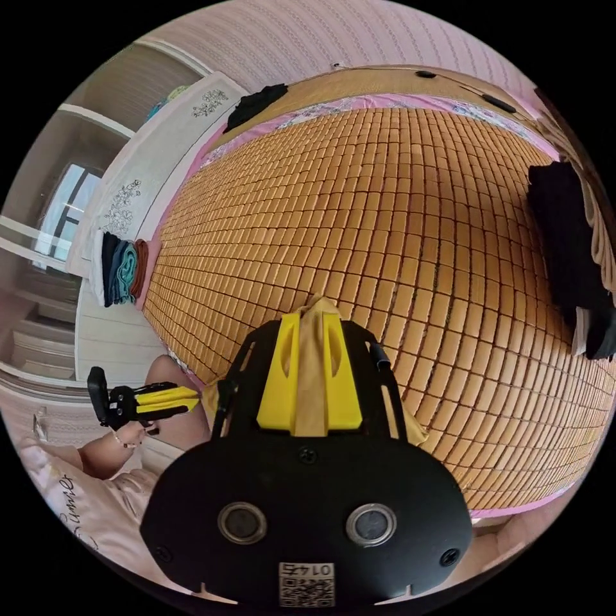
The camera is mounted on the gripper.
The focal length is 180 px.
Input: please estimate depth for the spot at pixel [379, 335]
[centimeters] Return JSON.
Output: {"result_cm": 20.1}
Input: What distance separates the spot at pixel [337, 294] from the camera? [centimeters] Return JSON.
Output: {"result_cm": 23.2}
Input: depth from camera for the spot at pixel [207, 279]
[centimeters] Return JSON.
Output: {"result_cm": 36.9}
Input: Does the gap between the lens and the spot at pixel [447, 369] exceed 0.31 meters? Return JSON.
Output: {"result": false}
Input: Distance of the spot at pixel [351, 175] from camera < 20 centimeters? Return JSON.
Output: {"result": false}
